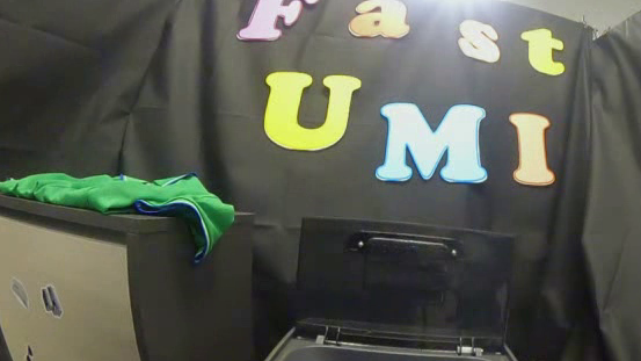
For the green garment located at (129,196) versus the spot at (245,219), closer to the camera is the green garment located at (129,196).
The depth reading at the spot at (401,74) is 1.25 m.
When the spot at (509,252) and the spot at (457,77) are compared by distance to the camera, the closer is the spot at (509,252).
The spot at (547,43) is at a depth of 1.25 m.
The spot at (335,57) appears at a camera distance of 1.31 m.
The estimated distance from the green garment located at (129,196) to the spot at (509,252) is 0.53 m.
